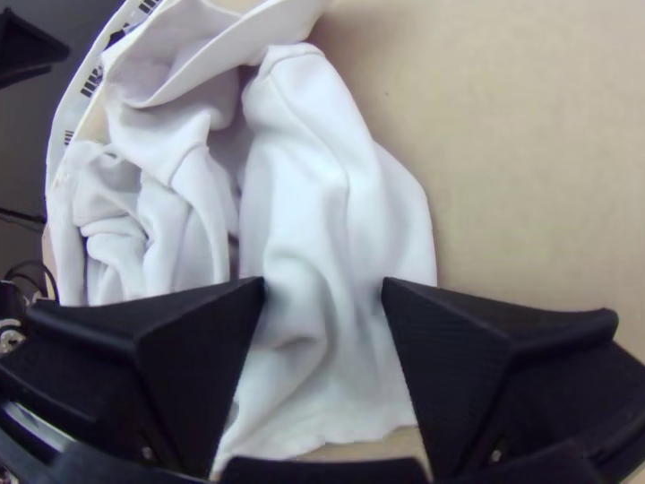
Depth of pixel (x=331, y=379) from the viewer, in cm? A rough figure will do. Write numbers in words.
Twelve centimetres
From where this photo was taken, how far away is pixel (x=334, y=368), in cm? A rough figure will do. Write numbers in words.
Twelve centimetres
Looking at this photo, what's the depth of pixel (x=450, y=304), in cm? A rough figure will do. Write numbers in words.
Six centimetres
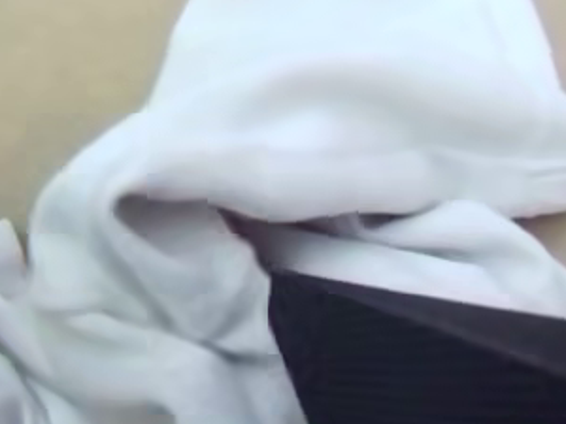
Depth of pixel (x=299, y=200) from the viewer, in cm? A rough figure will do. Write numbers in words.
Fourteen centimetres
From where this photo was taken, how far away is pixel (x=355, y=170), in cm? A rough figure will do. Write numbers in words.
Fifteen centimetres
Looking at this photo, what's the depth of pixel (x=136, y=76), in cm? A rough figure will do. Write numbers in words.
Twenty-four centimetres
